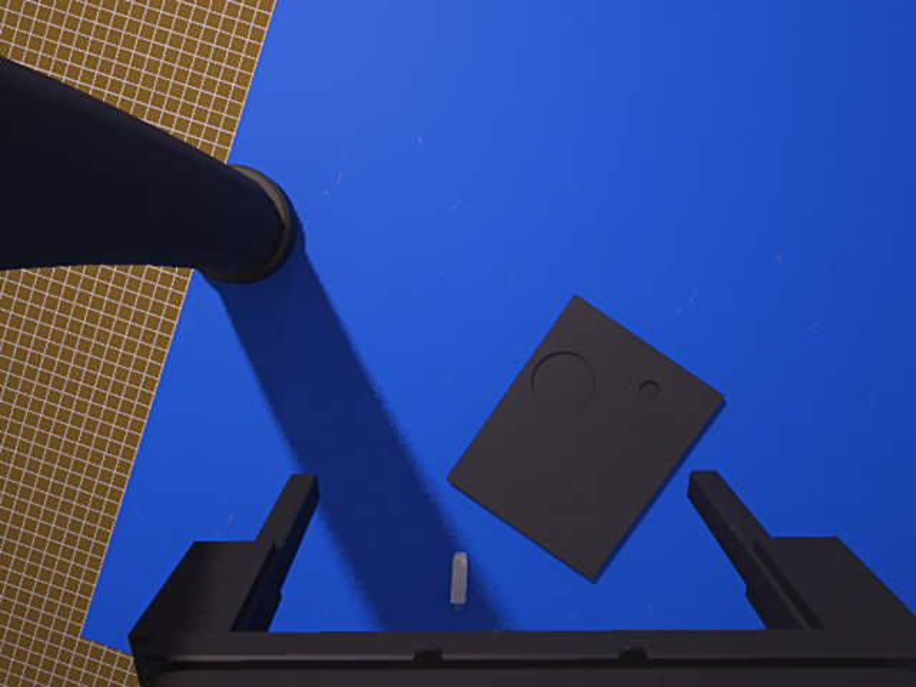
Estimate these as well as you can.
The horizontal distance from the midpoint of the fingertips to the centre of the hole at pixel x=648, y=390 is 12 cm.
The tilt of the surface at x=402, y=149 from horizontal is 0°.
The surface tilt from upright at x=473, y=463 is 90°.
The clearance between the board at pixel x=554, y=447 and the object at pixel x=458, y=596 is 4 cm.
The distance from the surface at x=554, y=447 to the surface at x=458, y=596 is 14 cm.
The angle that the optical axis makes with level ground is 86°.
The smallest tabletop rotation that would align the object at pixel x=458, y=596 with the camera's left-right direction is 87°.
